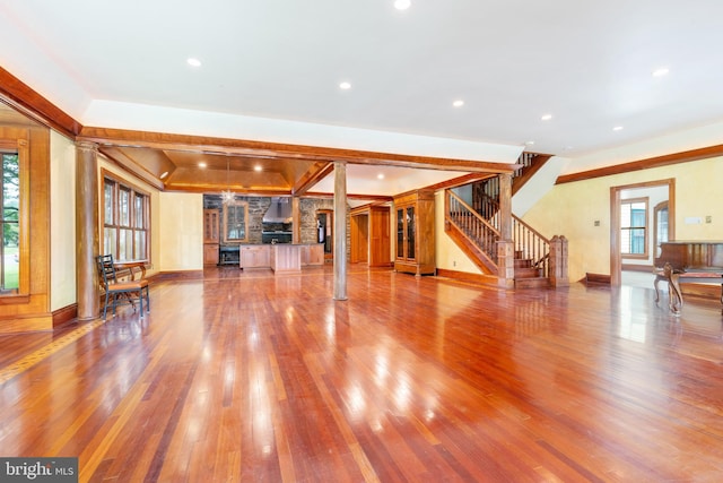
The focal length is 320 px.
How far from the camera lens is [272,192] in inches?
420

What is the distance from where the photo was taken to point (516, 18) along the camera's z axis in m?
2.75

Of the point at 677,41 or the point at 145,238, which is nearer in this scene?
the point at 677,41

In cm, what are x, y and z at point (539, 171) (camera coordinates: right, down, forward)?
(442, -174, 794)

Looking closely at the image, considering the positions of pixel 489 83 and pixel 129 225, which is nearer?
pixel 489 83

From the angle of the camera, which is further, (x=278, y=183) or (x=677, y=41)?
(x=278, y=183)

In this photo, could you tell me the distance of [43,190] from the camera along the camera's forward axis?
3.87 metres

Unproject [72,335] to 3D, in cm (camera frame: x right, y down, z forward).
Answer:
(-329, 107, 364)

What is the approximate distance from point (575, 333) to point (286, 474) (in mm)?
3521

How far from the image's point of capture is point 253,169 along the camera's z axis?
10.4m

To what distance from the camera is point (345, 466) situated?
151 centimetres

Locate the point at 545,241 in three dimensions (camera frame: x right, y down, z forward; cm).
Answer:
(418, 0, 728)

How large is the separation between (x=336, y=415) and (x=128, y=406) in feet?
4.43

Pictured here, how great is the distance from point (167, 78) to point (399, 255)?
777 cm

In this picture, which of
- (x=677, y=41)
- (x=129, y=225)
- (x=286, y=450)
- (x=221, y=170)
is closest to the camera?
(x=286, y=450)

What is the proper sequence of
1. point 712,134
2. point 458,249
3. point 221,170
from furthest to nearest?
point 221,170 > point 458,249 > point 712,134

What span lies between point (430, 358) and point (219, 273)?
878 centimetres

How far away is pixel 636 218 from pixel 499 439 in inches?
476

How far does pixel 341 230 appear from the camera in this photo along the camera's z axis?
585 centimetres

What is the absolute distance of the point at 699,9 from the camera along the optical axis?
103 inches

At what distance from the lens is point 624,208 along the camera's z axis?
1059 centimetres

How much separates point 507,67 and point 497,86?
47cm

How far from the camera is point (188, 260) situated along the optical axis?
9125 millimetres
